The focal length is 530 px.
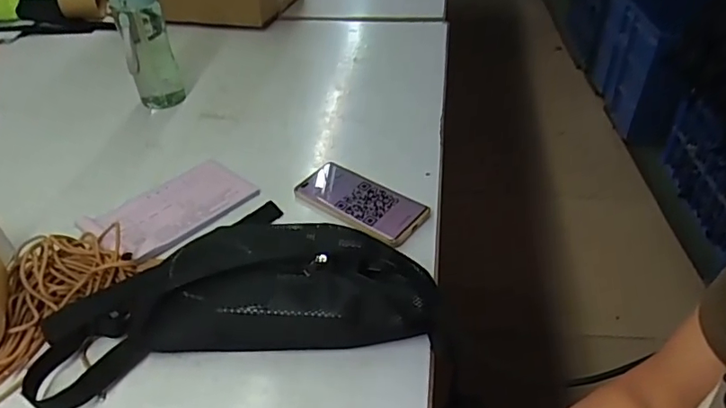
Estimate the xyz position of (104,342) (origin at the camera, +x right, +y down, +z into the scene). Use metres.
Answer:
(-0.248, 0.133, 0.506)

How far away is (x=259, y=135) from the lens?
0.77m

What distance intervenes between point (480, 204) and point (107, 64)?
1.41m

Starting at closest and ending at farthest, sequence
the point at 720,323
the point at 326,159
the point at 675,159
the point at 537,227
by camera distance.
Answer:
the point at 720,323 < the point at 326,159 < the point at 675,159 < the point at 537,227

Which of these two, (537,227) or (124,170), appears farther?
(537,227)

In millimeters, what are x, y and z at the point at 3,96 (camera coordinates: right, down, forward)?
(-600, -179, 878)

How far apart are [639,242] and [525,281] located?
1.662 feet

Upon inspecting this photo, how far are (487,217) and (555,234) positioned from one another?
12.02 inches

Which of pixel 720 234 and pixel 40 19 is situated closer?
pixel 40 19

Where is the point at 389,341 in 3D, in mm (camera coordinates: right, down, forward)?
(25, 129, 495)

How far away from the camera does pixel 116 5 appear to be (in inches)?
29.38

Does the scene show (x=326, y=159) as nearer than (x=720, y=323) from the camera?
No

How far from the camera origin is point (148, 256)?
585mm

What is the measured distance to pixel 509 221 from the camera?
2.02 m

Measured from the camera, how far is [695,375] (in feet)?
1.11

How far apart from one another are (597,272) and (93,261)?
6.361 feet

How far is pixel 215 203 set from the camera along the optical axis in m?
0.66

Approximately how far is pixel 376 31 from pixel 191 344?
2.537 feet

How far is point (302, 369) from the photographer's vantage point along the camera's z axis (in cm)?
48.3

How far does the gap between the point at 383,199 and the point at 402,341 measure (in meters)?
0.21

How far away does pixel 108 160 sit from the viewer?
0.80 metres

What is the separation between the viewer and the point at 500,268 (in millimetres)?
2009

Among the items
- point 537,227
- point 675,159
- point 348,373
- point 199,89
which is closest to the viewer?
point 348,373
